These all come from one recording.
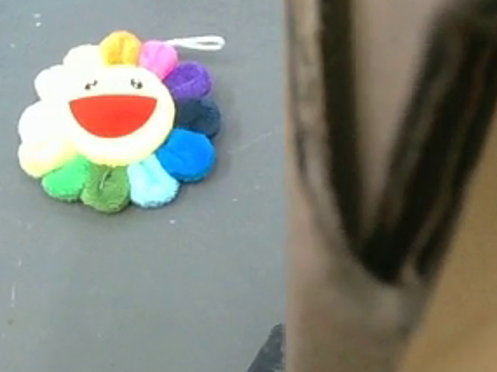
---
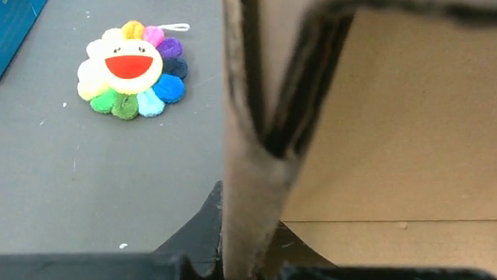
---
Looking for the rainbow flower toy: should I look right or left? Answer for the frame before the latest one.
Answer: left
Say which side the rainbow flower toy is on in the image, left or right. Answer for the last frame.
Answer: left
